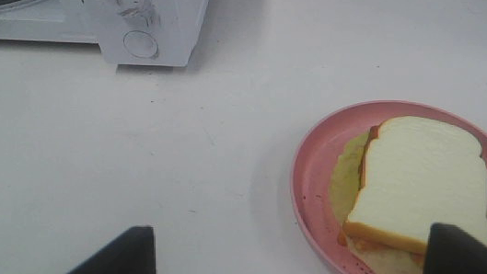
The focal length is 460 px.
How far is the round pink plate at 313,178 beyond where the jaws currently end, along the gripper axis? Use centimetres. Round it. 29
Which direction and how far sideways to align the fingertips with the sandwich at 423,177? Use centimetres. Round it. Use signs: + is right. 11
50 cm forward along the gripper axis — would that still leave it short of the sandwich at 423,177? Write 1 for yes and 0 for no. 0
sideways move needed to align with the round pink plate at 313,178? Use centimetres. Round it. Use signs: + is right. 3
